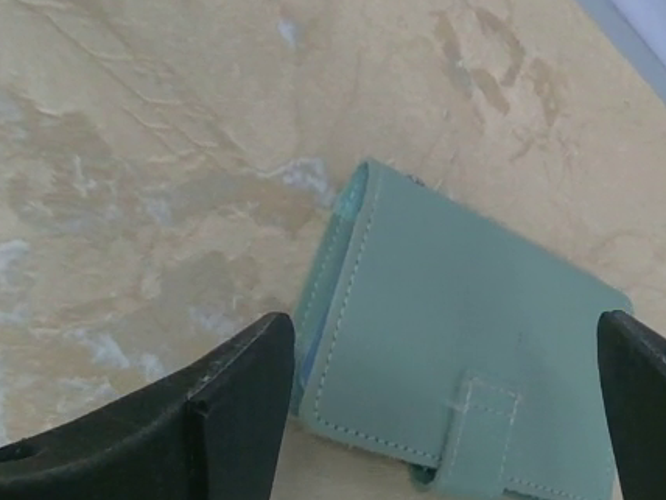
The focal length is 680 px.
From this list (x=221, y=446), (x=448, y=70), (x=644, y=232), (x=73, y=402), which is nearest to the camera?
(x=221, y=446)

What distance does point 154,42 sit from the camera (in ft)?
0.625

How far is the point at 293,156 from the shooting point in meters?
0.199

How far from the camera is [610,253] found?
24.0 cm

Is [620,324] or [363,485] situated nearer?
[620,324]

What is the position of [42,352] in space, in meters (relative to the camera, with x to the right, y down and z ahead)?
(-0.064, 0.023, 0.166)

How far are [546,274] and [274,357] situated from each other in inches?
4.14

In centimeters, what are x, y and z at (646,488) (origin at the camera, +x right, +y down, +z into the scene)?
(5.2, 4.0, 10.5)

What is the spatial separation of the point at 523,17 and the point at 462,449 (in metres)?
0.161

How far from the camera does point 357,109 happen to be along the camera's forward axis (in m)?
0.211

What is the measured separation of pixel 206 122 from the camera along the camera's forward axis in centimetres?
19.1

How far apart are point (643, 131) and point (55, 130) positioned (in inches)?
8.31

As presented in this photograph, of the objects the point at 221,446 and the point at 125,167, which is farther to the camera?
the point at 125,167

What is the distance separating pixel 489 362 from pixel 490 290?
0.021m

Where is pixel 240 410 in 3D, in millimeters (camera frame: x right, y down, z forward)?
(-14, 26, 114)

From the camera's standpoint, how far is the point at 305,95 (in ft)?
0.671

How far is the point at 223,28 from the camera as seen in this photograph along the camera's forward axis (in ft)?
0.653

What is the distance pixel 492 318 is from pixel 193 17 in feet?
0.389

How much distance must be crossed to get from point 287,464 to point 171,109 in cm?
9.8

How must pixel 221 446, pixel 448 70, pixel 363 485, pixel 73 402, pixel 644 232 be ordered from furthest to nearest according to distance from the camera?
pixel 644 232 > pixel 448 70 > pixel 363 485 > pixel 73 402 > pixel 221 446

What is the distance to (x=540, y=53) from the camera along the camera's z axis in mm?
246

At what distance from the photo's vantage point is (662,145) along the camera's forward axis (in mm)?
263

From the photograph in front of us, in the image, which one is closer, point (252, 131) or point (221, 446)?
point (221, 446)
